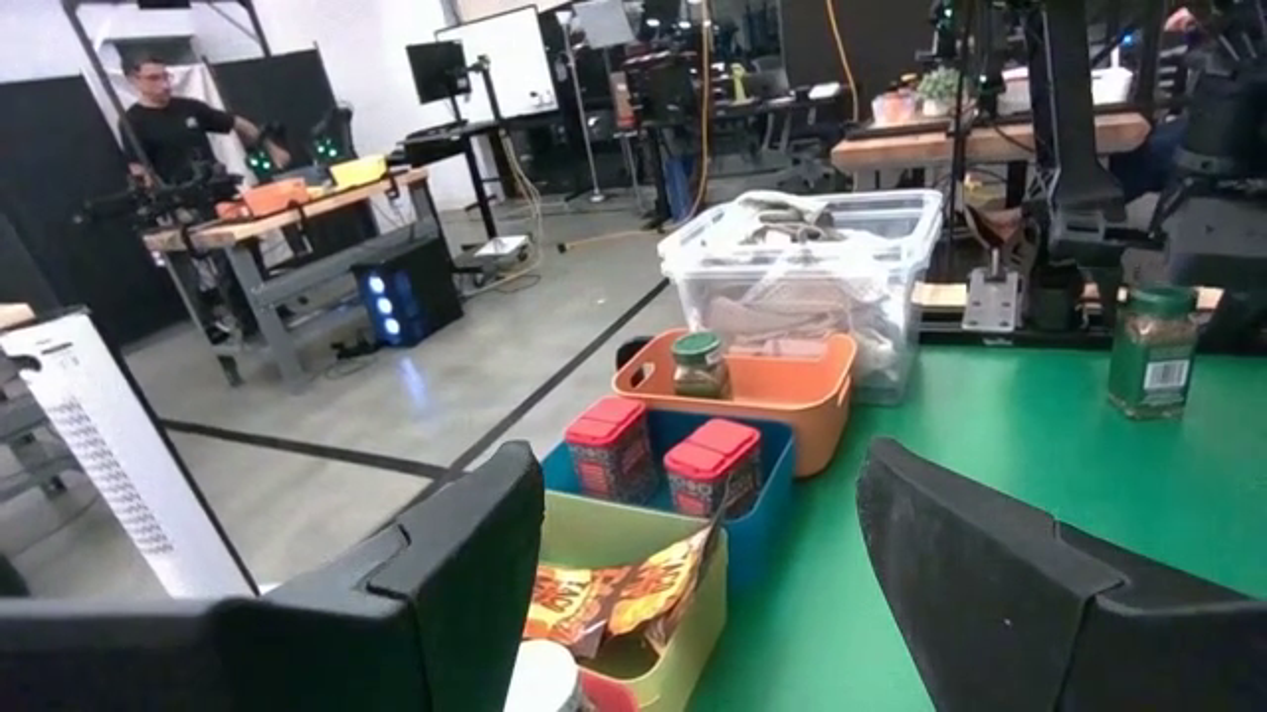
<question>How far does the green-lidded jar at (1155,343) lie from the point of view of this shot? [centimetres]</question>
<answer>50 cm.</answer>
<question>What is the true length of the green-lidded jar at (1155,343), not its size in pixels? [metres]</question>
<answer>0.11 m.</answer>
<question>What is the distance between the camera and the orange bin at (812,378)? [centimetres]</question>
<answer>62 cm.</answer>
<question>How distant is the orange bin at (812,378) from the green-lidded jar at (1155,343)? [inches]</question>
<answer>11 in.</answer>
